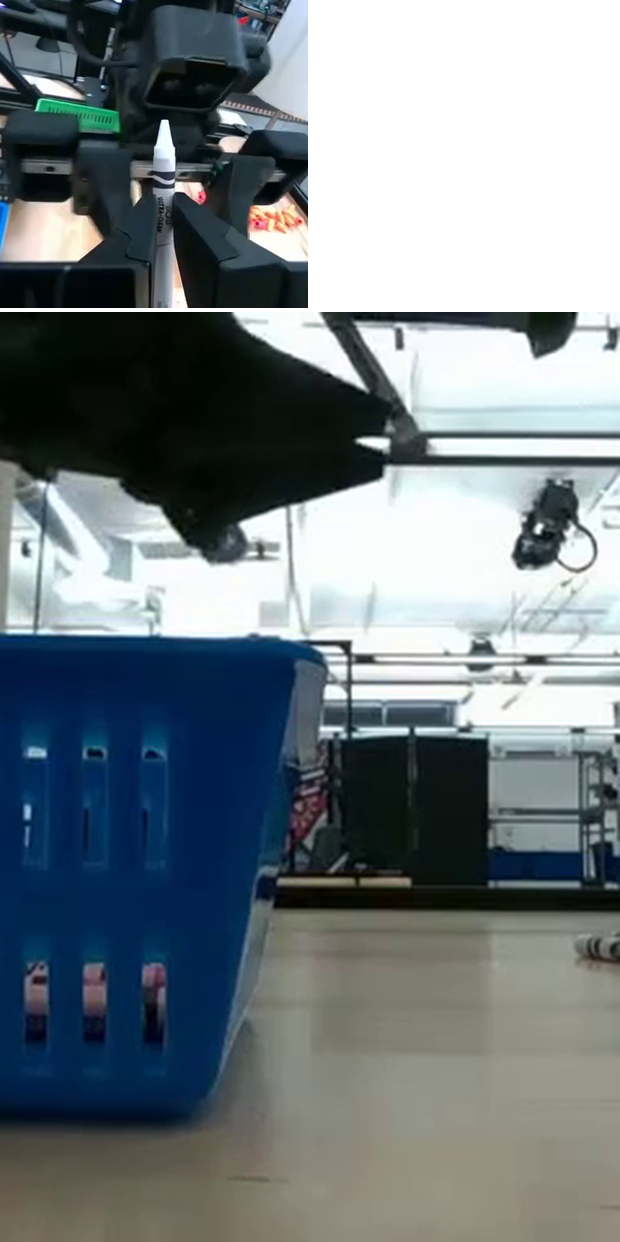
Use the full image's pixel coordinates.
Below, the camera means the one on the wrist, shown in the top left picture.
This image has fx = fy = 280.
<question>Across and up/down, how far is the grey crayon at x=163, y=184 from where the TCP is pointing, in mm? A rough figure will do.</question>
<answer>left by 2 millimeters, up by 10 millimeters</answer>
<question>Please report the distance between the lens and the grey crayon at x=163, y=184. Use mm. A rough figure will do.</question>
<answer>~102 millimeters</answer>
